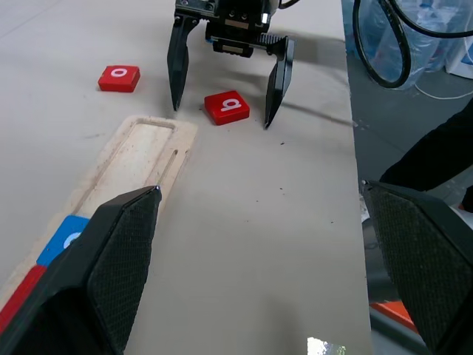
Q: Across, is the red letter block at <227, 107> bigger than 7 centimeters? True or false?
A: False
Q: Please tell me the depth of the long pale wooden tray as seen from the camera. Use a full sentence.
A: In this image, the depth of the long pale wooden tray is roughly 21.3 centimeters.
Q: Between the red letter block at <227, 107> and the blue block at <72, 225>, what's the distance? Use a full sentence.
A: The straight-line distance between the red letter block at <227, 107> and the blue block at <72, 225> is 14.3 centimeters.
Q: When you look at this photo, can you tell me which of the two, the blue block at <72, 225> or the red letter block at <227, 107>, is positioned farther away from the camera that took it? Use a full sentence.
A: Comparing the red letter block at <227, 107> and the blue block at <72, 225>, the more distant object is the red letter block.
